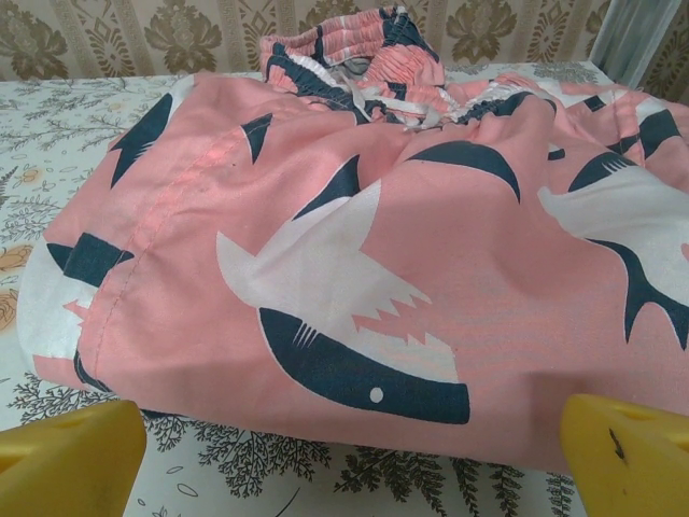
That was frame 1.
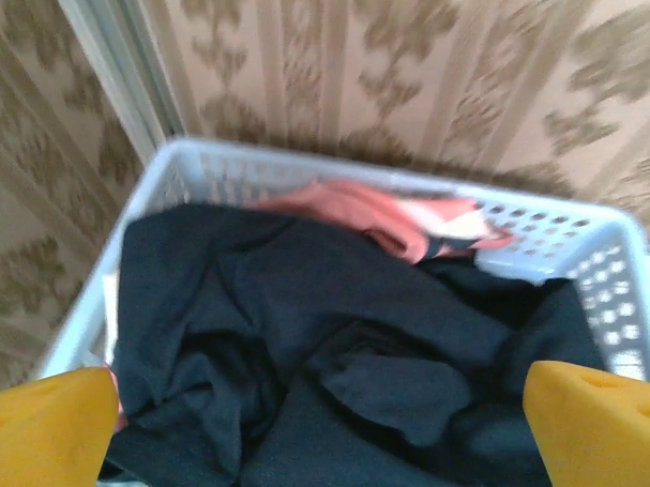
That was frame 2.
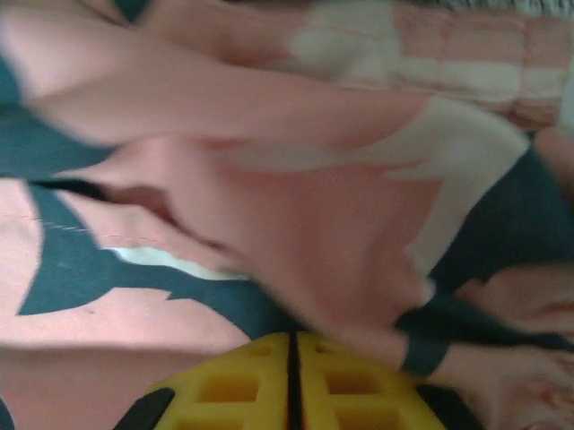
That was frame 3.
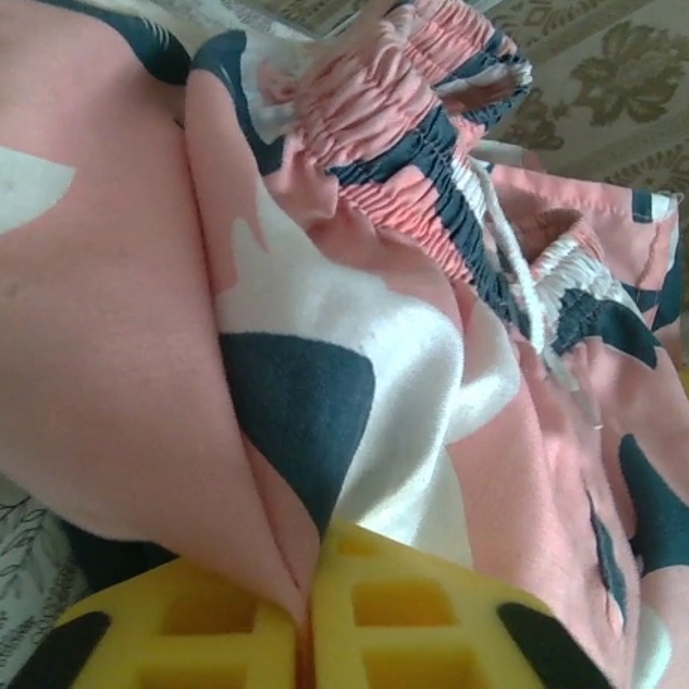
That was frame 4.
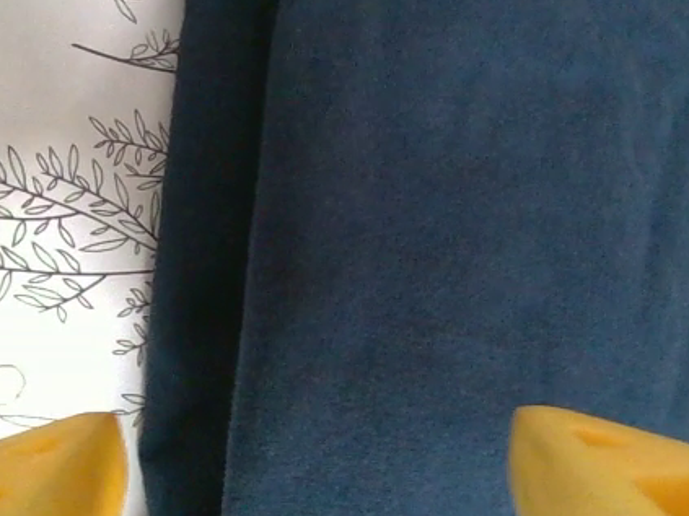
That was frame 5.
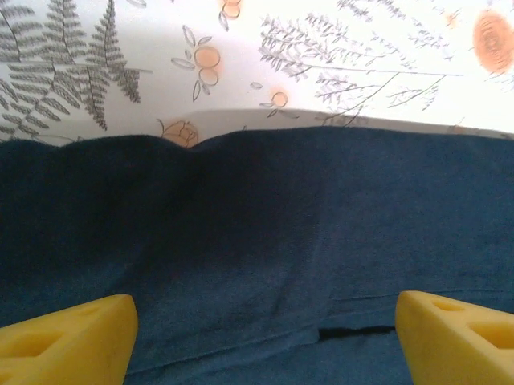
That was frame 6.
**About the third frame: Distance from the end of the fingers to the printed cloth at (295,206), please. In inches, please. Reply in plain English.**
I estimate 1.7 inches.

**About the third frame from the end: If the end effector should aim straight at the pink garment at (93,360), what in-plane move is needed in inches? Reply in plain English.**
1.0 inches left and 1.5 inches up, then it's aligned.

